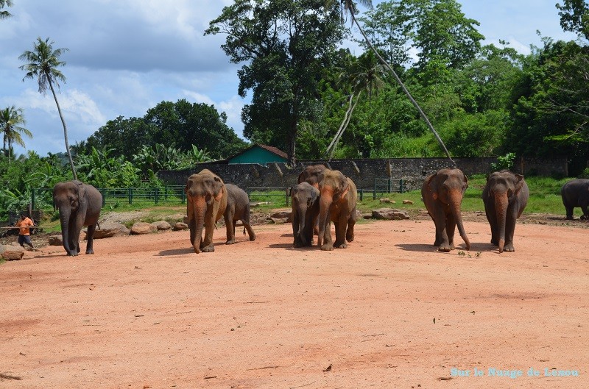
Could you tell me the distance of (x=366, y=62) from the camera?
51.4 metres

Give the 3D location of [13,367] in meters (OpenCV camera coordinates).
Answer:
(-2.92, 1.80, 8.05)

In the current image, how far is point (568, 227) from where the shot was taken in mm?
26000

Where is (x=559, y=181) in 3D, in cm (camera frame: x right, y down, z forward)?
(1346, -64, 3941)

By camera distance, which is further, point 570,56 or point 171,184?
point 171,184

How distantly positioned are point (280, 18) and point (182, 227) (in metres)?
24.7

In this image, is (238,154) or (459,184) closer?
(459,184)

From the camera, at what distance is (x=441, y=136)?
163ft

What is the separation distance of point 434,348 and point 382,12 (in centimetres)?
6599

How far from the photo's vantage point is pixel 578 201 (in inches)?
1134

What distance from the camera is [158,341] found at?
902 cm

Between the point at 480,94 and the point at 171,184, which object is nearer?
the point at 171,184

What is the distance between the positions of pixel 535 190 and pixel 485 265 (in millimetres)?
23372

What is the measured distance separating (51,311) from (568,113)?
34.0 metres

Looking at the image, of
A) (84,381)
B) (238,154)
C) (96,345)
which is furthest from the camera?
(238,154)

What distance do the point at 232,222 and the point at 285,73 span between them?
27812 mm

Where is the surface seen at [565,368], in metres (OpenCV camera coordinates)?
(2.50, 1.61, 7.17)

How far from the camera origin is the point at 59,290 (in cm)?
1310

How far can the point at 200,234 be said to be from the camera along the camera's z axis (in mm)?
17641

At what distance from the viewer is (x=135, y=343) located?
29.5 ft

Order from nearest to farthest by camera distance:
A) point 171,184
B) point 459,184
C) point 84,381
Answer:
point 84,381, point 459,184, point 171,184

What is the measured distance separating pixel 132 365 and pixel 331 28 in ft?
135

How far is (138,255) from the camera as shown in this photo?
713 inches
